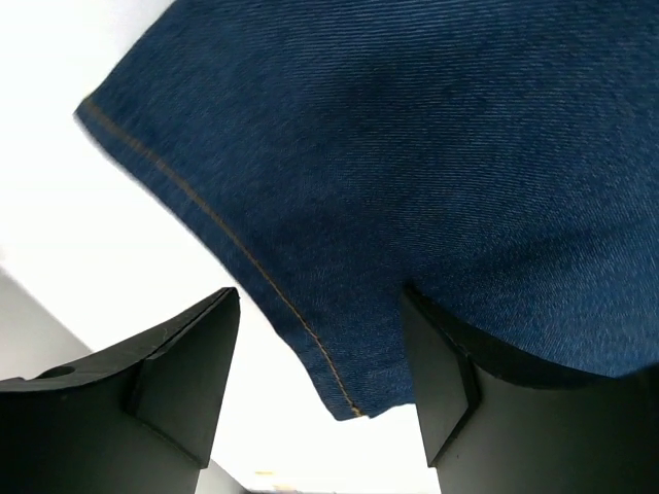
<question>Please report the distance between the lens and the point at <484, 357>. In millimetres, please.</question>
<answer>81 millimetres</answer>
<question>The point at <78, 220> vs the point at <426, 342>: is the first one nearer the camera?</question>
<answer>nope</answer>
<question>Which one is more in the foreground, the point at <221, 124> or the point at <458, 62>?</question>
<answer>the point at <458, 62></answer>
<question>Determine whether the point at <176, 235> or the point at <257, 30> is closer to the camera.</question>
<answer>the point at <257, 30></answer>
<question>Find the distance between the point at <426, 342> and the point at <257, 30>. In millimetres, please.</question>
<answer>97 millimetres</answer>
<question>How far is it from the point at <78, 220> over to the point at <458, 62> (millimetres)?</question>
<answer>184 millimetres</answer>
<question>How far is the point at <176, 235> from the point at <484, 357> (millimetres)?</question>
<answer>140 millimetres</answer>
